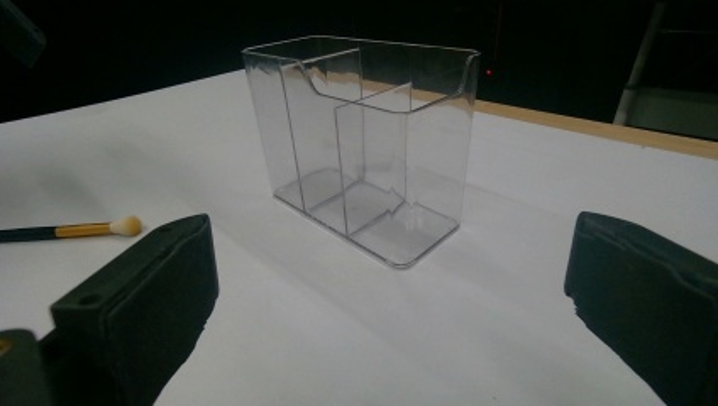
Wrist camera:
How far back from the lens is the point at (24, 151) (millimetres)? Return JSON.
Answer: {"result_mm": 375}
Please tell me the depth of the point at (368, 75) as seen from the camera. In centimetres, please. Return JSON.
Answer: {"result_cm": 23.2}
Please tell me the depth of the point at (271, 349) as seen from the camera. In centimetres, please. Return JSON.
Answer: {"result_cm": 15.9}
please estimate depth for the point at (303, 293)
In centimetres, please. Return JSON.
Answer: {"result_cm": 18.7}
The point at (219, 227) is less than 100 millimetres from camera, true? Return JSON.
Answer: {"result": false}
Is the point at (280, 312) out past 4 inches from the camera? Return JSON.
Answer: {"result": true}
